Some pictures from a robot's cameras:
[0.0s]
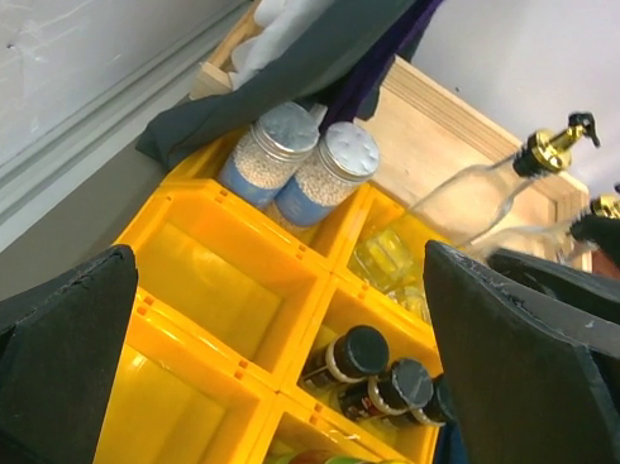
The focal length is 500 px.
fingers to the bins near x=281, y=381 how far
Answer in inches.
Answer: 10.7 in.
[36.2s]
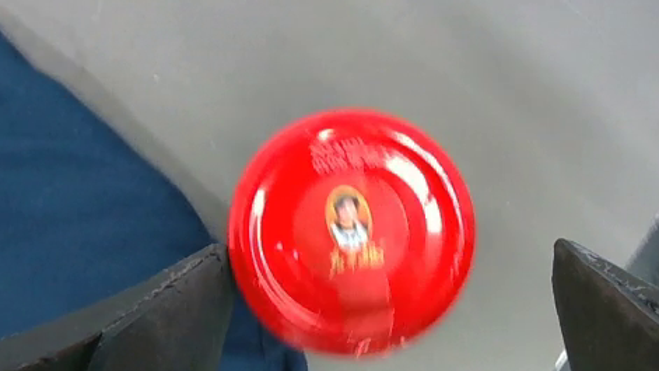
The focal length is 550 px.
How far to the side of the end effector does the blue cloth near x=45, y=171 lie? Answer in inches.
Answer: 5.9 in to the left.
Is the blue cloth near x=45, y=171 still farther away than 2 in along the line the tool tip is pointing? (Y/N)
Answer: Y.
